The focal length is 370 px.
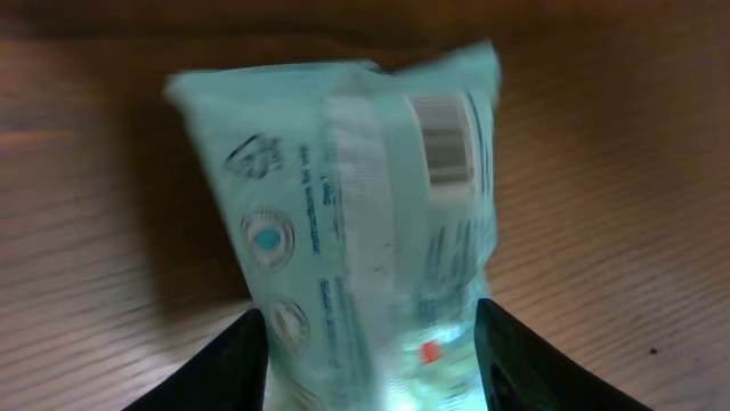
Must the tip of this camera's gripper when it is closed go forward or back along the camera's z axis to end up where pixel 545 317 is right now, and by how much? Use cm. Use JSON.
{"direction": "forward", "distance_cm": 4.8}

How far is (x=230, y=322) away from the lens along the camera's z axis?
110 mm

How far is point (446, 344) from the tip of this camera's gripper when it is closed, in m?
0.023

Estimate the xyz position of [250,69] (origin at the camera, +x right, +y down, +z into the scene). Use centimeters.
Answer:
(-2.9, -3.5, 9.6)

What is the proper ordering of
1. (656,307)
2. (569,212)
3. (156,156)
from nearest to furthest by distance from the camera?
(156,156) < (569,212) < (656,307)

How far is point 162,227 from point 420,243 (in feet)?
0.229

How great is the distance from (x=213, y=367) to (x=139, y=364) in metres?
0.054

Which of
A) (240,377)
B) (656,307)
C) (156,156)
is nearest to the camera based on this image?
(240,377)

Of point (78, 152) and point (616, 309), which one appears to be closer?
point (78, 152)

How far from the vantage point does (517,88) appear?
124 mm

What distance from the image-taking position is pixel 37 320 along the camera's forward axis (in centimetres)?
9.6

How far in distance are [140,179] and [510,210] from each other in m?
0.116

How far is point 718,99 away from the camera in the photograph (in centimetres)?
14.9

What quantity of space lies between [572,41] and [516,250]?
0.247ft

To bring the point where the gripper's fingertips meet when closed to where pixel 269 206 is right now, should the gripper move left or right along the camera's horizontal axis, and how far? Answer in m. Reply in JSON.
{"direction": "left", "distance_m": 0.021}

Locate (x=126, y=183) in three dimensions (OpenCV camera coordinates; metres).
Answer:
(-0.062, -0.005, 0.097)

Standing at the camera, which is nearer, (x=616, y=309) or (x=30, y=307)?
(x=30, y=307)

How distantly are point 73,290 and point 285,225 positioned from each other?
64mm

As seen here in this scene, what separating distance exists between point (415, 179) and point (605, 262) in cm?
10.6

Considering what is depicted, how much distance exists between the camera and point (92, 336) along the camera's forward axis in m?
0.101

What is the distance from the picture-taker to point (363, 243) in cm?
8.6

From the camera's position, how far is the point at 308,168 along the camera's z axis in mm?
82

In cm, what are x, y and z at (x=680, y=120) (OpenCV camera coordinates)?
(12.7, -3.3, 14.6)

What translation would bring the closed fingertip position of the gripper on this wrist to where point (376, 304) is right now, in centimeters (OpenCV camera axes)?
(0.4, -1.0, -0.4)

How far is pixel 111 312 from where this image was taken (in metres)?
0.101

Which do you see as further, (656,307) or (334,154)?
(656,307)

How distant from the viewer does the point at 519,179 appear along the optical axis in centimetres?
13.0
